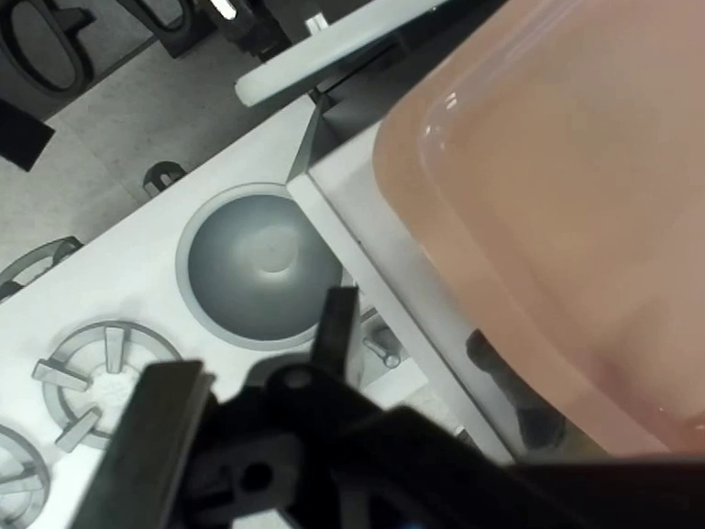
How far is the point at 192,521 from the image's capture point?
8.9cm

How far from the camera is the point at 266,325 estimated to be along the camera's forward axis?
66.2 cm

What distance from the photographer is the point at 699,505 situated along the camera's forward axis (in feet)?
0.284

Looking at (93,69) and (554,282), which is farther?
(93,69)

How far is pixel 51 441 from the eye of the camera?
686 mm

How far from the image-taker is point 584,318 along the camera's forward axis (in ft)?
0.603

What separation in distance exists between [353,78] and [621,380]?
19.77 inches

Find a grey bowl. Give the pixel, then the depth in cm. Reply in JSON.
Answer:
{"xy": [260, 266], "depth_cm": 66.4}

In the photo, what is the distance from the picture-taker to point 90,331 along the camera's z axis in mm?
650

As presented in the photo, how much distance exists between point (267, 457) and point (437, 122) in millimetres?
90

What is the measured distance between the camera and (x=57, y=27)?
1.100 ft

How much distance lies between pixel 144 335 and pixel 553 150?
54.7 centimetres

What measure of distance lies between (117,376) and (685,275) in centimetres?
57.5

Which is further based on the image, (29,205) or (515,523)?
(29,205)

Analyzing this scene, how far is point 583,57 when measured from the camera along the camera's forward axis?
0.535 ft

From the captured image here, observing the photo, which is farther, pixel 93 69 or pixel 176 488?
pixel 93 69

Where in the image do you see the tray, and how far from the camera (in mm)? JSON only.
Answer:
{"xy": [664, 138], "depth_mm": 169}

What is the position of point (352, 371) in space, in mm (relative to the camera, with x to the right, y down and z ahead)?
(0, 21, 131)

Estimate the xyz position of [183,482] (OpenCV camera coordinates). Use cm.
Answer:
(-2.3, 3.0, 9.6)
